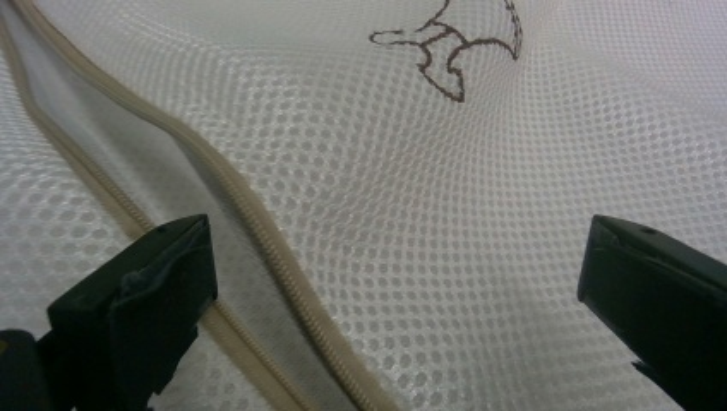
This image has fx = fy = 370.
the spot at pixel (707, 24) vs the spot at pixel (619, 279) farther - the spot at pixel (707, 24)
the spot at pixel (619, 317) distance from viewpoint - 7.8 cm
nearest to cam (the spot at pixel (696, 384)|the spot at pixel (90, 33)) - the spot at pixel (696, 384)
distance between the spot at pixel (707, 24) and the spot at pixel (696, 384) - 25.8 cm
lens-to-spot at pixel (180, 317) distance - 7.4 cm
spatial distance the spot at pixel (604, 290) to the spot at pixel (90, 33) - 20.5 cm
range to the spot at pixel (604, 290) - 8.1 cm
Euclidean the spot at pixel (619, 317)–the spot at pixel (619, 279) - 0.8 cm
